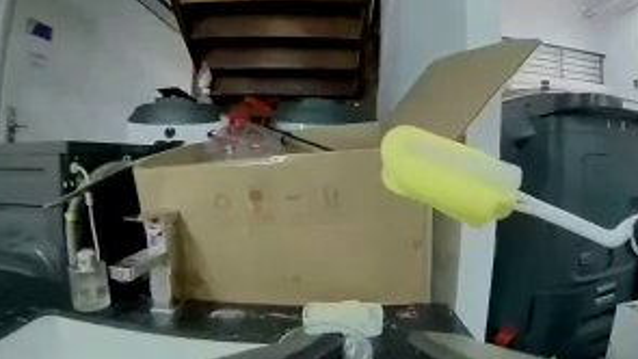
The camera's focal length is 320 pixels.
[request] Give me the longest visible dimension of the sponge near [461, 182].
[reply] 8.3 cm
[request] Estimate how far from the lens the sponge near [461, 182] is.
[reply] 18.0 cm
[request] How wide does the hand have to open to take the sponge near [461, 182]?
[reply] 3.8 cm
